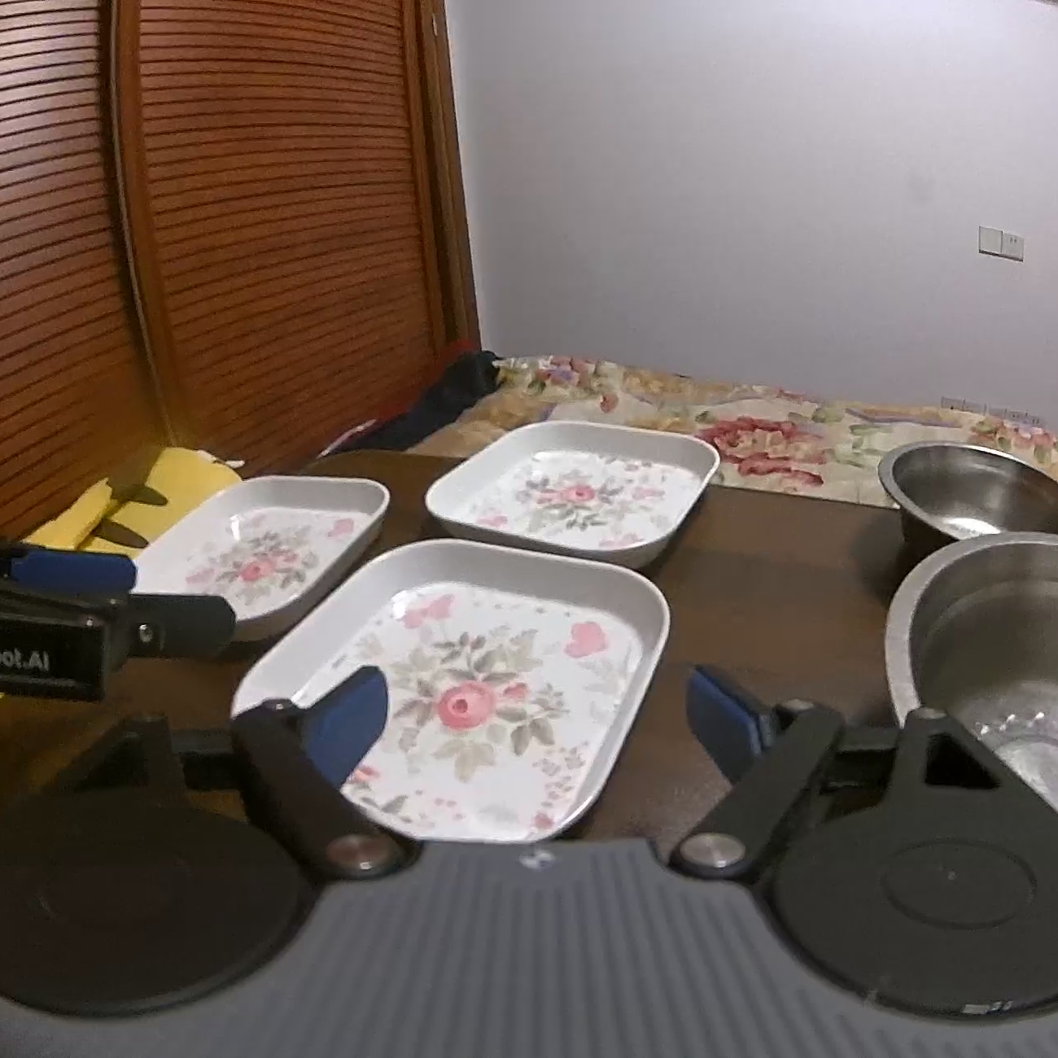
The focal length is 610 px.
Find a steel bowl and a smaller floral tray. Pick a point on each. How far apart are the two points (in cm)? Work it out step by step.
Steel bowl: pixel (1054, 644), depth ≈ 17.5 cm
Smaller floral tray: pixel (588, 490), depth ≈ 37.5 cm
Offset across the image ≈ 19.3 cm
Depth offset = 37.5 − 17.5 = 20.0 cm
Total distance = √(offset across the image² + depth offset²) = √(19.3² + 20.0²) = 27.8 cm
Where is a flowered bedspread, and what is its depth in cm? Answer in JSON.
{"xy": [778, 439], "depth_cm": 110.3}
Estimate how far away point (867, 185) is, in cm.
148.4
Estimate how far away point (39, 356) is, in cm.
56.8
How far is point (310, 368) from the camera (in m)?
1.010
